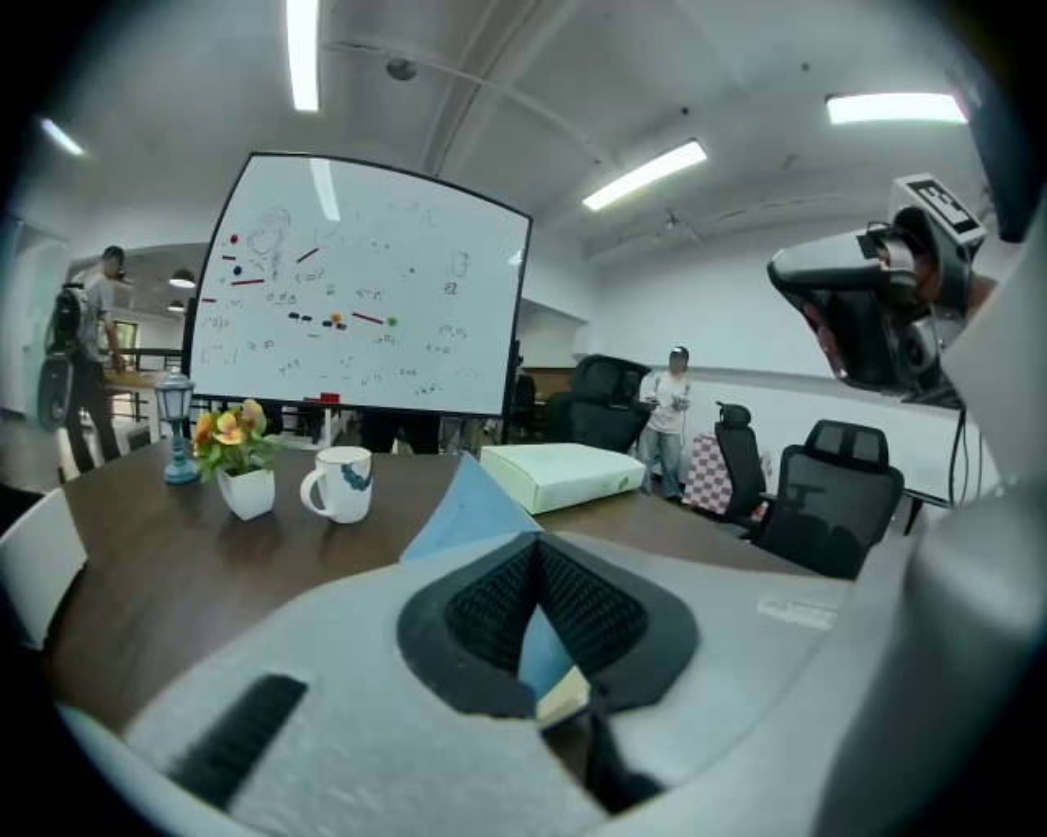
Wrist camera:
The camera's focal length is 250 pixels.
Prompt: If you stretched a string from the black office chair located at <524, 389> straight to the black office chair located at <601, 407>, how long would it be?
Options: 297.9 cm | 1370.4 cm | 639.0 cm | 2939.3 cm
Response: 297.9 cm

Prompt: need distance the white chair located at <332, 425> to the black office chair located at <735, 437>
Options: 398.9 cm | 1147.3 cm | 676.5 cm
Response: 398.9 cm

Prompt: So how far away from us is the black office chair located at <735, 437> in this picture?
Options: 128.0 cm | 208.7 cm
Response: 128.0 cm

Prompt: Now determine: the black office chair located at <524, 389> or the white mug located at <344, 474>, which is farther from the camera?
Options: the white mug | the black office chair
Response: the black office chair

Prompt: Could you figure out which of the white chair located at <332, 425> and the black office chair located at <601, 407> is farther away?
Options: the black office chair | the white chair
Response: the white chair

